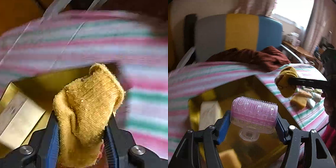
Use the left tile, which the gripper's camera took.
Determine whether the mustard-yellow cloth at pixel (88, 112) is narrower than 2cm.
nope
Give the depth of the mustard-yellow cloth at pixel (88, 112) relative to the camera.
10.4cm
